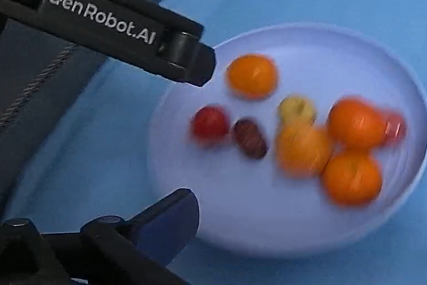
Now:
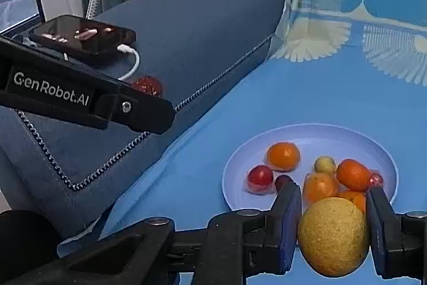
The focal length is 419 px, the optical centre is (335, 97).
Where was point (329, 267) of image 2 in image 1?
moved
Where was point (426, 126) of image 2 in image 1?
out of view
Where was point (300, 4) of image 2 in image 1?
out of view
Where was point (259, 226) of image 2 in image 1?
on the gripper
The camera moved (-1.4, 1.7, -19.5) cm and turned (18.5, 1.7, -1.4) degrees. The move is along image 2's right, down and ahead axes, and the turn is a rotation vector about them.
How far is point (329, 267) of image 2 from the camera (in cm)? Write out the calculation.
Match in image 1: it moved, so can't triangulate
Estimated depth ≈ 12.0 cm
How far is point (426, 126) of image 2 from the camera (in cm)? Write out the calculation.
Match in image 1: out of view, so can't triangulate
Estimated depth ≈ 58.4 cm
